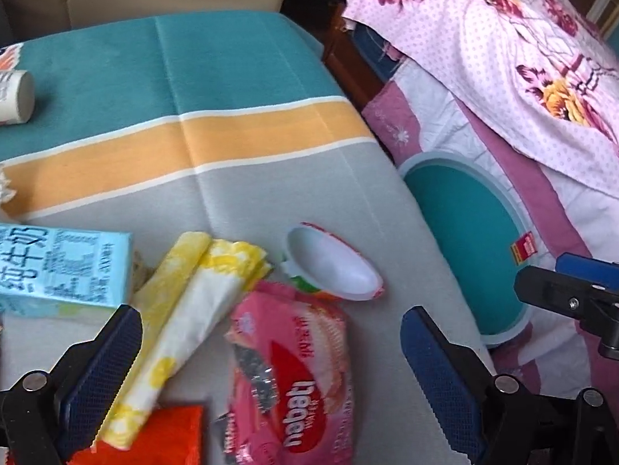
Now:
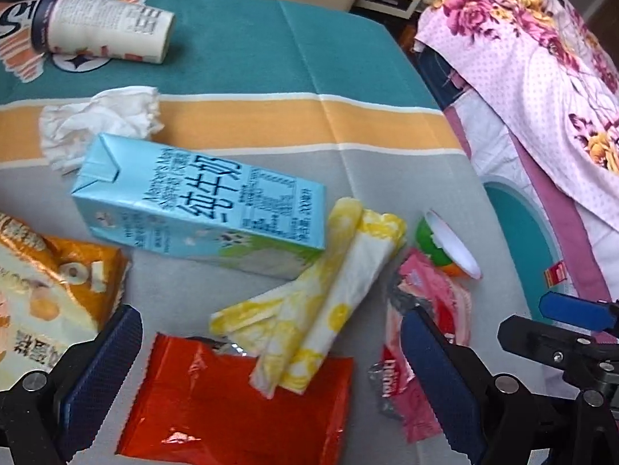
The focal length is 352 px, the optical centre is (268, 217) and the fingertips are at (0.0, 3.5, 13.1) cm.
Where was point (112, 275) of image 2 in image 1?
out of view
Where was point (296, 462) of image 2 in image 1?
out of view
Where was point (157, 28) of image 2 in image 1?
[8, 93]
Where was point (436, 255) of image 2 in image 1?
[301, 282]
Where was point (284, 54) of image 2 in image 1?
[147, 78]
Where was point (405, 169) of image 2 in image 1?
[284, 177]
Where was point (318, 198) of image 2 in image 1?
[119, 252]
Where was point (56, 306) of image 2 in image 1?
out of view
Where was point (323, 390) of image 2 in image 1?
[170, 441]
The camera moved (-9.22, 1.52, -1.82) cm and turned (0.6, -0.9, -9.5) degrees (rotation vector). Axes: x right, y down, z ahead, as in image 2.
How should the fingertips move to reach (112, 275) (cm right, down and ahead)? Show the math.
Match in image 1: out of view, so can't triangulate
Depth by eye ≈ 16.0 cm
Right of the camera ≈ -7.7 cm
Down from the camera ≈ 2.9 cm
Offset = (right, down, depth) − fingertips = (-7.7, 2.9, 16.0) − (0.0, 3.5, 13.1) = (-7.7, -0.6, 2.9) cm
Between the fingers? no
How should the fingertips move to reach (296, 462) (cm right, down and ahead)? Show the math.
Match in image 1: out of view, so can't triangulate
Depth by eye ≈ 13.9 cm
Right of the camera ≈ 1.3 cm
Down from the camera ≈ 11.8 cm
Offset = (right, down, depth) − fingertips = (1.3, 11.8, 13.9) − (0.0, 3.5, 13.1) = (1.3, 8.3, 0.8) cm
Between the fingers? no
